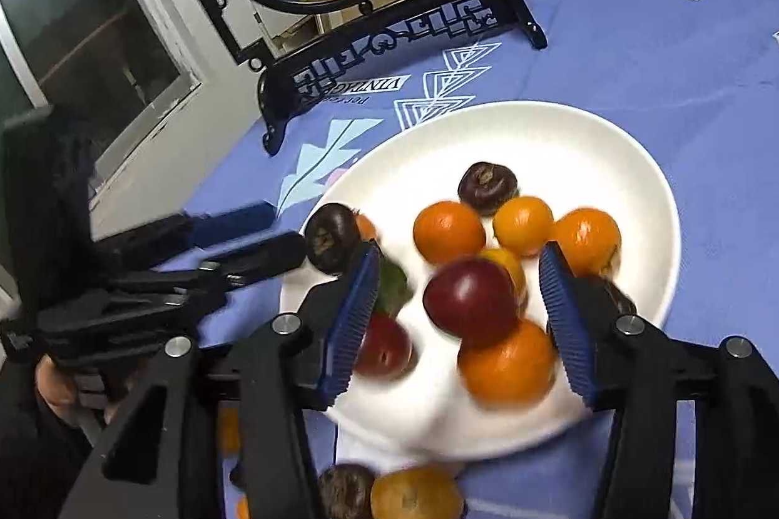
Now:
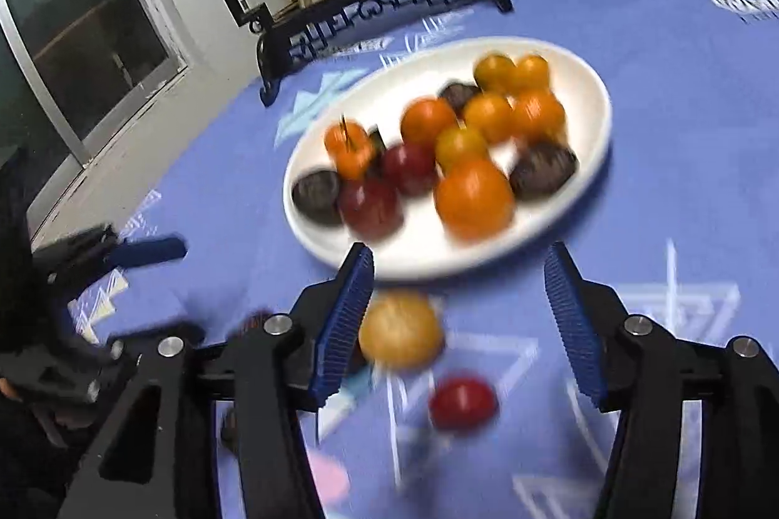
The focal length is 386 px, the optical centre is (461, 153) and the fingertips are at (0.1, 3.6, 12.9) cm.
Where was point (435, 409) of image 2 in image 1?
out of view
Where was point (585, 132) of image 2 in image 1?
[648, 257]
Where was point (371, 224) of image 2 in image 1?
[378, 367]
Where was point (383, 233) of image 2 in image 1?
[392, 376]
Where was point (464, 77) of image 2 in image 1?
[491, 156]
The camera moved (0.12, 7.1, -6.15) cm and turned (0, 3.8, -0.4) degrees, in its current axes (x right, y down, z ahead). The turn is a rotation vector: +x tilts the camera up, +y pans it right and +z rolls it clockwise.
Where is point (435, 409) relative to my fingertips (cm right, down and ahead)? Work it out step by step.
In image 1: out of view, so can't triangulate
Depth ≈ 14.7 cm
Right of the camera ≈ -1.2 cm
Down from the camera ≈ 11.6 cm
Offset = (right, down, depth) - fingertips = (-1.2, 11.6, 14.7) - (0.1, 3.6, 12.9) = (-1.3, 8.0, 1.8) cm
Between the fingers? no
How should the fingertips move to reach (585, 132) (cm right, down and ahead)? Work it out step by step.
In image 1: (648, 257)
Lens distortion: too large to triangulate
Depth ≈ 25.3 cm
Right of the camera ≈ 8.5 cm
Down from the camera ≈ -1.5 cm
Offset = (right, down, depth) - fingertips = (8.5, -1.5, 25.3) - (0.1, 3.6, 12.9) = (8.4, -5.1, 12.4) cm
Between the fingers? no
